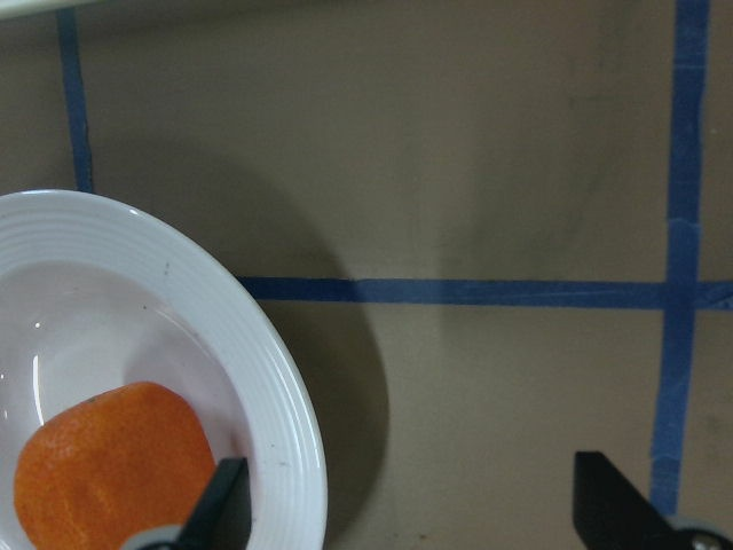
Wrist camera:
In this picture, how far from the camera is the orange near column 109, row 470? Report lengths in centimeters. It's 19.0cm away.
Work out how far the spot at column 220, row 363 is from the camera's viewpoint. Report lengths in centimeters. About 21.1cm.
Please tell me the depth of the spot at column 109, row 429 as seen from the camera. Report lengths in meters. About 0.197m from the camera.
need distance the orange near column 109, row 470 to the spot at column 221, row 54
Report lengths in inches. 6.4in
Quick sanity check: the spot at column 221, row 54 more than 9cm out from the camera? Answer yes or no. yes
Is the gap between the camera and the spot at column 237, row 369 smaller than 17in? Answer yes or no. yes
